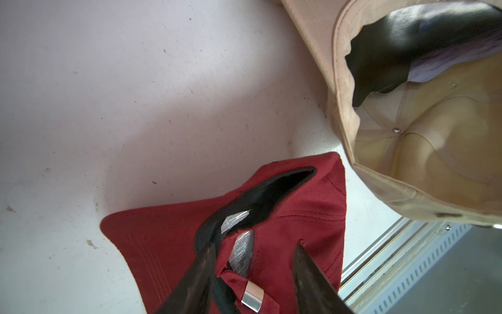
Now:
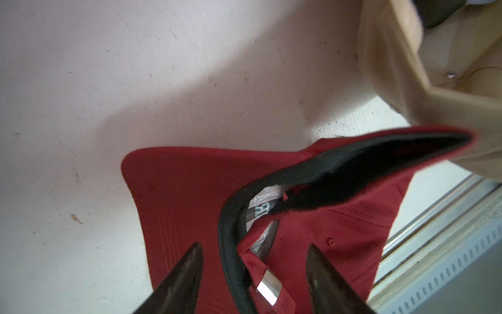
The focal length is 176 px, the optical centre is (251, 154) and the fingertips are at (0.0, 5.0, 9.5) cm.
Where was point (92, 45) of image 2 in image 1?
[123, 97]
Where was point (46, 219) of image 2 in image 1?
[63, 244]
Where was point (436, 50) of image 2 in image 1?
[388, 109]
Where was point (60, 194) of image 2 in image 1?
[79, 222]
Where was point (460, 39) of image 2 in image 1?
[404, 104]
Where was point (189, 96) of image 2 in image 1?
[200, 138]
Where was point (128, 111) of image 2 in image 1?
[147, 150]
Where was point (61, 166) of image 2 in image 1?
[83, 196]
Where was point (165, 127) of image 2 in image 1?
[178, 163]
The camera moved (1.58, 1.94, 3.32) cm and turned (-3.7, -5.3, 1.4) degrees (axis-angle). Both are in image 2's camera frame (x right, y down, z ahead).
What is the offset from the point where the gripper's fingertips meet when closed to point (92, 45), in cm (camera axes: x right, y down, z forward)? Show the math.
Same point in image 1: (123, 97)
Lens distortion: small
Corrected for the turn = (123, 97) rotated by (3.7, 5.3, -1.4) degrees = (143, 91)
Disparity in x = 143 − 92 = 51 px
Pixels from centre = 143 − 251 = -108 px
Depth = (focal length × move right − pixels from centre × move ahead) / disparity = (176 × 1.58 − (-108) × 3.32) / 51 = (278.08 − (-358.56)) / 51 = 636.64 / 51 = 12.5 cm
Right of the camera ≈ -11.4 cm
Down from the camera ≈ -7.3 cm
From the fingertips = (right, down, depth) − fingertips = (-11.4, -7.3, 12.5) − (0.0, 5.0, 9.5) = (-11.4, -12.3, 3.0) cm
If I closed now, would that point be between the fingertips? no
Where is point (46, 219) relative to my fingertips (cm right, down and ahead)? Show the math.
Same point in image 1: (63, 244)
Lens distortion: small
Corrected for the turn = (63, 244) rotated by (3.7, 5.3, -1.4) degrees = (101, 227)
Disparity in x = 101 − 46 = 55 px
Pixels from centre = 101 − 251 = -150 px
Depth = (focal length × move right − pixels from centre × move ahead) / disparity = (176 × 1.58 − (-150) × 3.32) / 55 = (278.08 − (-498)) / 55 = 776.08 / 55 = 14.1 cm
Right of the camera ≈ -16.5 cm
Down from the camera ≈ 4.9 cm
From the fingertips = (right, down, depth) − fingertips = (-16.5, 4.9, 14.1) − (0.0, 5.0, 9.5) = (-16.5, -0.1, 4.6) cm
If I closed now, would that point be between the fingertips? no
